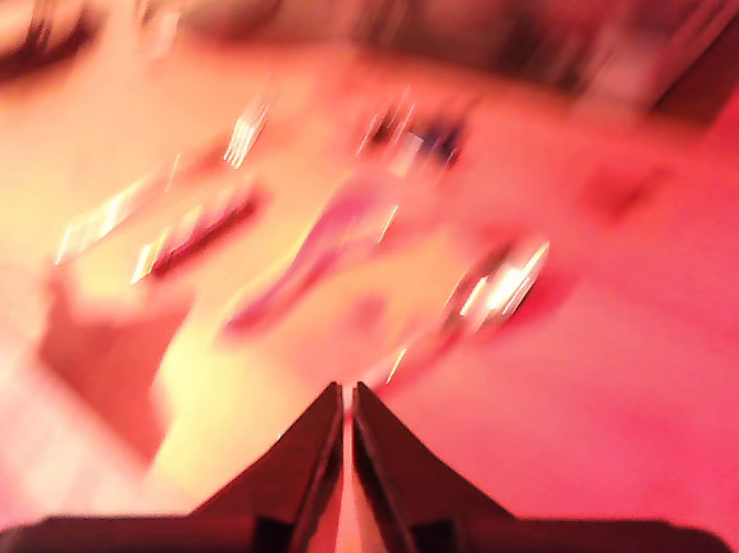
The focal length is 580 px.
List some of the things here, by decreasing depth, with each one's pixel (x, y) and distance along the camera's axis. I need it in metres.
small white object: [167, 32]; 0.722 m
small dark blue object: [432, 136]; 0.478 m
small dark blue object: [450, 147]; 0.465 m
shiny metal spoon: [487, 296]; 0.345 m

